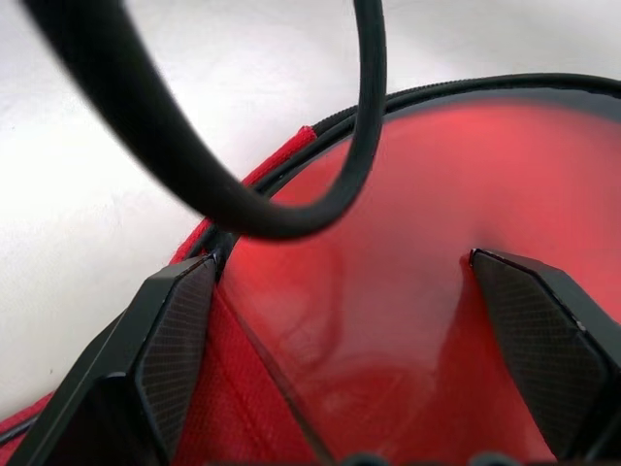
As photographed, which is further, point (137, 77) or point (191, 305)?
point (191, 305)

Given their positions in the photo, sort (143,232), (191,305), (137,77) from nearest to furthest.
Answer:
(137,77), (191,305), (143,232)

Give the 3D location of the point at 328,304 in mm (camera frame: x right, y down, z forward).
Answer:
(6, 18, 95)

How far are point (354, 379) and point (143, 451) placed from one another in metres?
0.046

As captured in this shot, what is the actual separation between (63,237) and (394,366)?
97 mm

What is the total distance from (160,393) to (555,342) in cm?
7.0

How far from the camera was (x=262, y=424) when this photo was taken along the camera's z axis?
0.264 feet

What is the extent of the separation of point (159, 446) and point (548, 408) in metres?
0.070

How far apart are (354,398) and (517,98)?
103mm

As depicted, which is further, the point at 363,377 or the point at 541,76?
the point at 541,76

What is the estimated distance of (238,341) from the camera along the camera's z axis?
3.48 inches

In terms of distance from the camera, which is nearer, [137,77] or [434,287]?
[137,77]

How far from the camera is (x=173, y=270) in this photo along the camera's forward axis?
79mm

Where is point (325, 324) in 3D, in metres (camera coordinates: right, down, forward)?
(0.005, 0.022, 0.093)

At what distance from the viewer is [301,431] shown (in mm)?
82

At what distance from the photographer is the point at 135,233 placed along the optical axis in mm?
110

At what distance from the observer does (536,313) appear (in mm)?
74

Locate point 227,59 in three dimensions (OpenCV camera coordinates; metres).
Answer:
(-0.029, -0.065, 0.143)

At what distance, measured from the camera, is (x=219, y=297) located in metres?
0.094

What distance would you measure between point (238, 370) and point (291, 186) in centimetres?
4.7

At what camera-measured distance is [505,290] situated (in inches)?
3.32

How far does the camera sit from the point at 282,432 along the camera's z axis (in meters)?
0.080

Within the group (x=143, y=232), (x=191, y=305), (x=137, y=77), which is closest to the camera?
(x=137, y=77)
